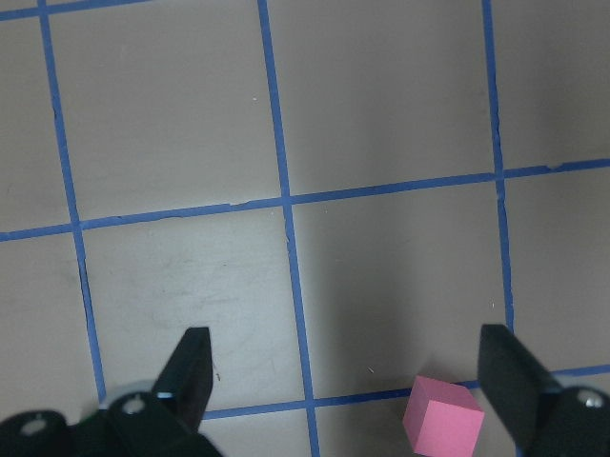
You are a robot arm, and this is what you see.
Query: What translation, sideways and vertical only, points the jaws at the pink cube in cm? Use a full sentence.
Result: The end effector points straight at the pink cube after shifting 11.6 cm right and 20.9 cm down.
Query: tcp to the pink cube along the approach axis, how far
In cm, please. Use a full sentence.
Result: Moving straight along its axis, the tool tip reaches the level of the pink cube after 25.9 cm.
